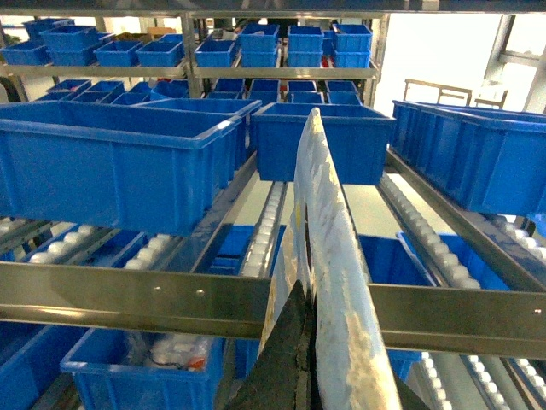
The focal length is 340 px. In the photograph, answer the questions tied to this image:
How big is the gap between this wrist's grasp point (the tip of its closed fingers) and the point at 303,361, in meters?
0.03

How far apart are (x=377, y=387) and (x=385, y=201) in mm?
906

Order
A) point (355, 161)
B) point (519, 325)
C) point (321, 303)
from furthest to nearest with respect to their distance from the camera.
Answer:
point (355, 161), point (519, 325), point (321, 303)

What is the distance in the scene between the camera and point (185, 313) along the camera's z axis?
1.480ft

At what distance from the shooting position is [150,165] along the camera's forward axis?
0.54 metres

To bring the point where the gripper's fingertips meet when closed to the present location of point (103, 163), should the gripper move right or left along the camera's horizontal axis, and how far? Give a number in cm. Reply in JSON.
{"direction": "left", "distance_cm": 29.2}

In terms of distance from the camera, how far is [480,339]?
428 mm

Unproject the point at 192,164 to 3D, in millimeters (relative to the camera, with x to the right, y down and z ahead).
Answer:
(-137, -75, 535)

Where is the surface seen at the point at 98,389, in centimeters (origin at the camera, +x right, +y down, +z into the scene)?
(-43.1, 41.9, 80.9)

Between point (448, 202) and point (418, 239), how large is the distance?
12.2cm

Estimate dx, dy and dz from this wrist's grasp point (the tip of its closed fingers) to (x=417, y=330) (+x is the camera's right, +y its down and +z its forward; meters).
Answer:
(0.165, 0.126, 0.332)

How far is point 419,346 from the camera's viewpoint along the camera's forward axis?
436 millimetres

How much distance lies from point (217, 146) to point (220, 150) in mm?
22

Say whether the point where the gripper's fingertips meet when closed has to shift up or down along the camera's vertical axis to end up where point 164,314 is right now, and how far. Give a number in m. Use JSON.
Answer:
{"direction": "down", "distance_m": 0.112}

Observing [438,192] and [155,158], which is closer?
[155,158]

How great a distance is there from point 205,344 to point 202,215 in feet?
1.95

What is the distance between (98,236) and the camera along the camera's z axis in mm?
616

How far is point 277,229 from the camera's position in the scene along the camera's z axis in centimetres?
70.2

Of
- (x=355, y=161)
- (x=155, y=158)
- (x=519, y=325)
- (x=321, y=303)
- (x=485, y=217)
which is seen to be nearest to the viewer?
(x=321, y=303)

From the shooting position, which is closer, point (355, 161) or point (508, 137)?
point (508, 137)

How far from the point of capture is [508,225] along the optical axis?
2.062ft

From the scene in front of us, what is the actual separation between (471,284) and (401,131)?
0.66 meters

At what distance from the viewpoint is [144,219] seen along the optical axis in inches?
22.83

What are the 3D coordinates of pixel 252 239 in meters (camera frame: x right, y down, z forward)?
(-0.048, 0.048, 0.608)

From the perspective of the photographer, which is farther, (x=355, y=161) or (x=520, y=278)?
(x=355, y=161)

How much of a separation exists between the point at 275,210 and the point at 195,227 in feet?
0.72

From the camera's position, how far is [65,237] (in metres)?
0.58
